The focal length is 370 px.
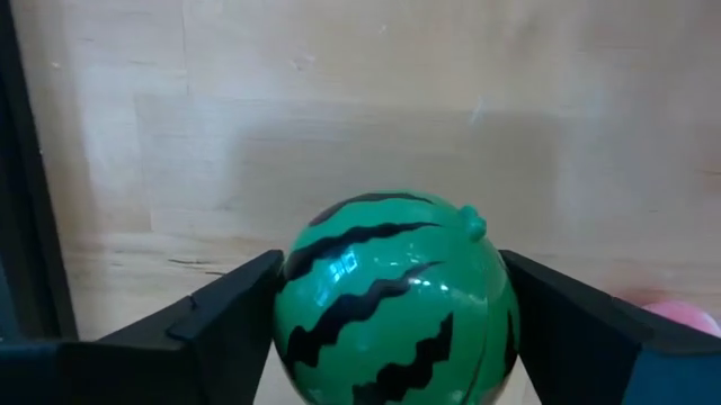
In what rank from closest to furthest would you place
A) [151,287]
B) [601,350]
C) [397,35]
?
1. [601,350]
2. [397,35]
3. [151,287]

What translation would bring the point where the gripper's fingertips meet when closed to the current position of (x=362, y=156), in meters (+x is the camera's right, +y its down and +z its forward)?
(-0.010, -0.035, 0.007)

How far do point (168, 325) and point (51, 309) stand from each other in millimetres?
102

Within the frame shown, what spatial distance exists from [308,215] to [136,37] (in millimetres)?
75

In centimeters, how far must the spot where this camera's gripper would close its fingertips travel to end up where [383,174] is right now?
3.1

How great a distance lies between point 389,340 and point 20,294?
0.409ft

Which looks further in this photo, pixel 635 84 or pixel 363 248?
pixel 635 84

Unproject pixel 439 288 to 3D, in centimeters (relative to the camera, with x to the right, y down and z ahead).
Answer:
(1.5, 1.6, 7.1)

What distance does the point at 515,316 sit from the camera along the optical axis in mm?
82

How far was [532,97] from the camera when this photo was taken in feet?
0.362

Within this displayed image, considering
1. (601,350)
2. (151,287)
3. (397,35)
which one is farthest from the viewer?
(151,287)

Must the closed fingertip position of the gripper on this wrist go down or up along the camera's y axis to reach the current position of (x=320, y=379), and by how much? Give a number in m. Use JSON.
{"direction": "down", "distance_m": 0.017}

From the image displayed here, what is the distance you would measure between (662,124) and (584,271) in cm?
5.3

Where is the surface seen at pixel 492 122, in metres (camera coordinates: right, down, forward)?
(0.040, -0.026, 0.113)

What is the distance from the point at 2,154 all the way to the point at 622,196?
0.195 m

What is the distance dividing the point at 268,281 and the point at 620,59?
118 millimetres

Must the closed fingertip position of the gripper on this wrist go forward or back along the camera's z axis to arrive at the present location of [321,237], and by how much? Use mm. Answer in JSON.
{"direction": "back", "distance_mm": 30}

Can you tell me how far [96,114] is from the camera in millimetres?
115

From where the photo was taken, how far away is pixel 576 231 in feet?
0.400

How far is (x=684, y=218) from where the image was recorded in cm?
12.0

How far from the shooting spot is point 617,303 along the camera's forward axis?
73mm

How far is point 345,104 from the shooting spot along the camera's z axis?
112 millimetres

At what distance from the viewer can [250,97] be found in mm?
113

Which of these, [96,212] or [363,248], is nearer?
[363,248]

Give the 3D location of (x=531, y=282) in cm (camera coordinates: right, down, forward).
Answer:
(4.0, 1.9, 8.8)

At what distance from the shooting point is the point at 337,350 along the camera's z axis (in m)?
0.072

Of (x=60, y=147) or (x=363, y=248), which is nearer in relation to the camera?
(x=363, y=248)
